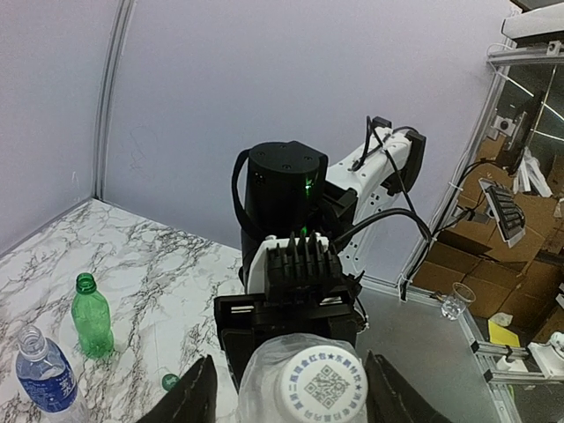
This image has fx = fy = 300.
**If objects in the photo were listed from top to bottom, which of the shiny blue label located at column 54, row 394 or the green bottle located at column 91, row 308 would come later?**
the shiny blue label

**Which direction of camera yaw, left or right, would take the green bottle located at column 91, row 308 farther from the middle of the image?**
right

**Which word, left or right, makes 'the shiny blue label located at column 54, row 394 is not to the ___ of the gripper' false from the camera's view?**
left

